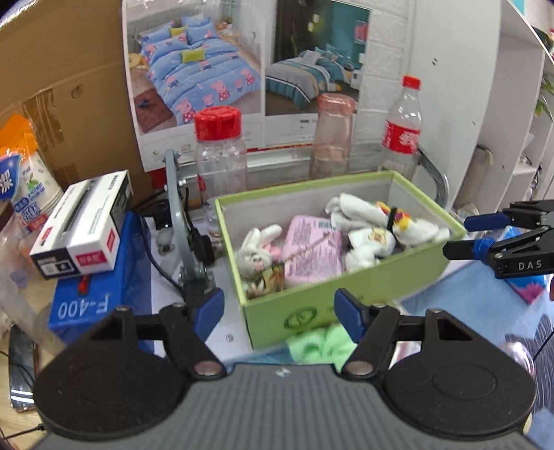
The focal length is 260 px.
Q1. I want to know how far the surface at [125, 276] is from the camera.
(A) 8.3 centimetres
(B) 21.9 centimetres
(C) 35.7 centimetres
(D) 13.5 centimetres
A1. B

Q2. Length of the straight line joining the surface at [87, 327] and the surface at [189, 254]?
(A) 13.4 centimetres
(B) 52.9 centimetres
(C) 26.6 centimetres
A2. A

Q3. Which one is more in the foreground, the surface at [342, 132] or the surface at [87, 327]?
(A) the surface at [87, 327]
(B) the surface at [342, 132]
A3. A

